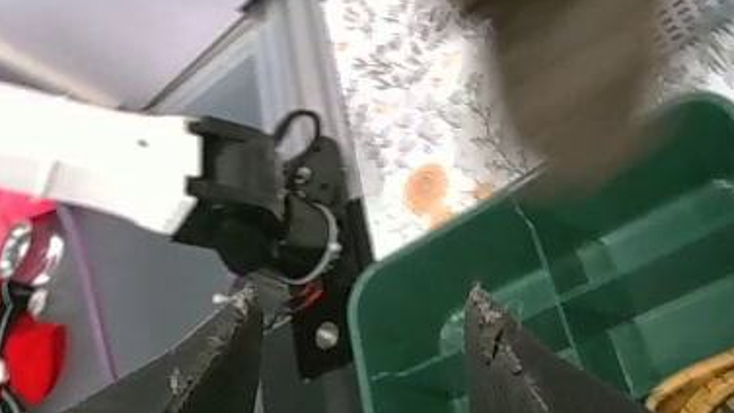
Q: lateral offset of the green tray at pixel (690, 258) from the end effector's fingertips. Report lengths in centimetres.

16.0 to the right

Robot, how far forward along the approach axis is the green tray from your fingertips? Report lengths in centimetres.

14.4

